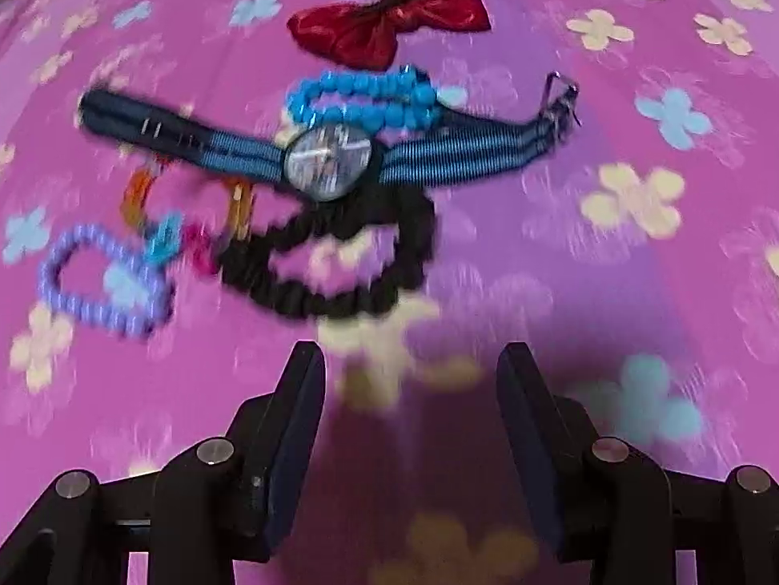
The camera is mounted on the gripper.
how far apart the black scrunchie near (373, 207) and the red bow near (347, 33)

~10.7 cm.

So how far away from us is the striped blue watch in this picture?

~18.9 cm.

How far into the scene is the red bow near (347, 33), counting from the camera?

~23.2 cm.

